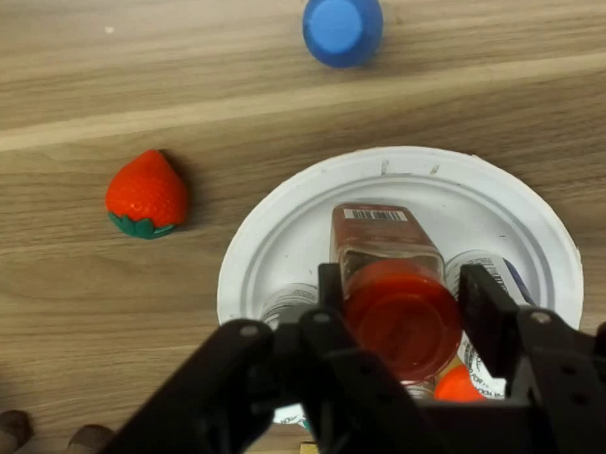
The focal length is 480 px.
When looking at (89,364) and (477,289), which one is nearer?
(477,289)

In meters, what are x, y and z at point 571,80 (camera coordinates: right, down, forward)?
(0.139, -0.076, 0.245)

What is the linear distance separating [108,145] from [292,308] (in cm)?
14.6

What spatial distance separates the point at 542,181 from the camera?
267 mm

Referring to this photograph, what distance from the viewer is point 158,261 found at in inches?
12.44

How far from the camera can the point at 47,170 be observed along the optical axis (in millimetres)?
298

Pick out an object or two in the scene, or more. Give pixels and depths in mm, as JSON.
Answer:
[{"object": "strawberry plush toy", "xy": [147, 193], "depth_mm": 254}]

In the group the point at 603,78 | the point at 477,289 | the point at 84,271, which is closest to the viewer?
the point at 477,289

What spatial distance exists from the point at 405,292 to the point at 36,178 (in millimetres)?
249

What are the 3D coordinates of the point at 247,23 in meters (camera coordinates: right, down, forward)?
(-0.029, -0.106, 0.251)

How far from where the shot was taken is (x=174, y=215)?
26.4cm

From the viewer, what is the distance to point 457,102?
0.838ft

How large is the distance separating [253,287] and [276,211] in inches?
2.30

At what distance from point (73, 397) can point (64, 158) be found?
195 mm

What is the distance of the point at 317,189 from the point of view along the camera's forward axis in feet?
0.856

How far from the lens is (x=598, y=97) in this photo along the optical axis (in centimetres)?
24.7

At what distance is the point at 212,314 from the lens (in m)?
0.329

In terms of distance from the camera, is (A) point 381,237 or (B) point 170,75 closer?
(A) point 381,237
